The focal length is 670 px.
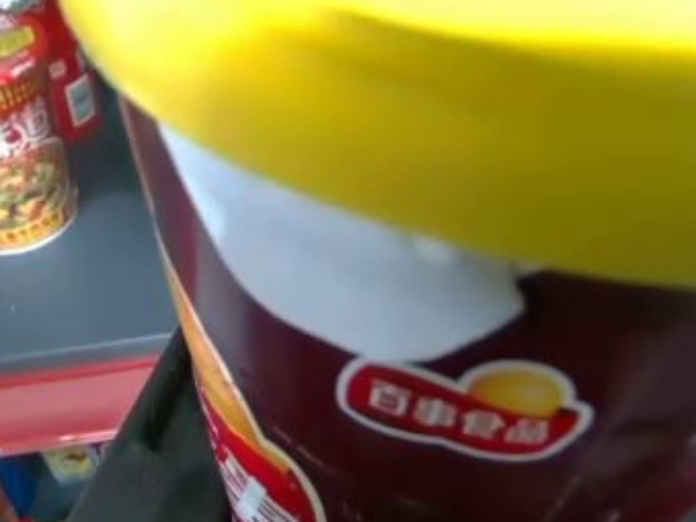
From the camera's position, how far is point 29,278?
0.365 metres

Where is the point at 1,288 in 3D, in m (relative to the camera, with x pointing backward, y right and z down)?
(-0.358, -0.181, 0.015)

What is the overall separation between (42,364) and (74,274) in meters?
0.059

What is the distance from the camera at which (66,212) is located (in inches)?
15.30

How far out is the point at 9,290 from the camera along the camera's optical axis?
1.170 ft

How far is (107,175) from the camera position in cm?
43.1

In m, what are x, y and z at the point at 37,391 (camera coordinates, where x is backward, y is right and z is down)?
(-0.323, -0.147, 0.062)

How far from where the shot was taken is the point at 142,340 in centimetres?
33.5

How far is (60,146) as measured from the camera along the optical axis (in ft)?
1.215

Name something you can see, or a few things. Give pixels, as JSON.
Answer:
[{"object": "held chips can", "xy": [510, 381]}]

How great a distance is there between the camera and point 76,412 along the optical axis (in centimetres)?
32.9

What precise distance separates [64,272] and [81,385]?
7.2 cm

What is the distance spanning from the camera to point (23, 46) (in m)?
0.334
